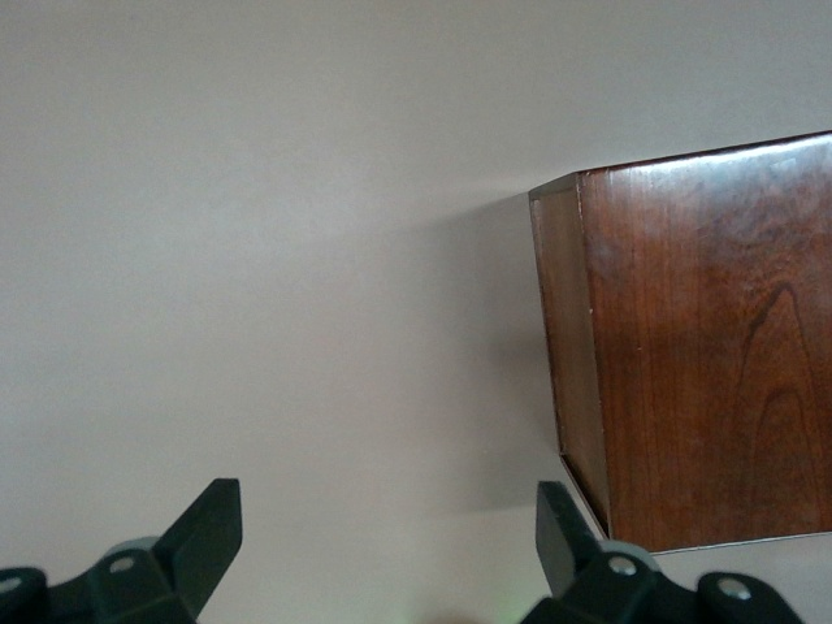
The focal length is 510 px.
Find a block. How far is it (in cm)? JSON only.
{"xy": [685, 265], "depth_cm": 40.6}
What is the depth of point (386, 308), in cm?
63.2
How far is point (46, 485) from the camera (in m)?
0.687
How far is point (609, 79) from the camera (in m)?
0.580
